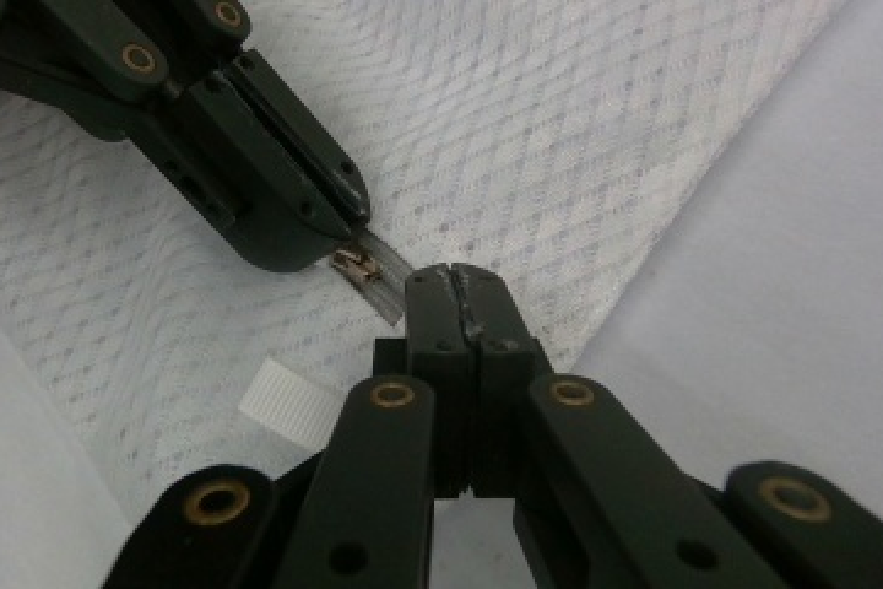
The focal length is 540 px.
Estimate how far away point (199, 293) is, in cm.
12.5
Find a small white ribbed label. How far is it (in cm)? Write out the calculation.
Pixel: (288, 403)
Edges: (277, 433), (306, 381)
Apparent size = √((306 − 277)² + (433 − 381)²) = 60 px
True size ≈ 1.2 cm
Distance from the camera = focal length × true size / apparent size = 540 × 1.2 / 60 = 10.8 cm
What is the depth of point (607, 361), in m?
0.107
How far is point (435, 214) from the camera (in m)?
0.124
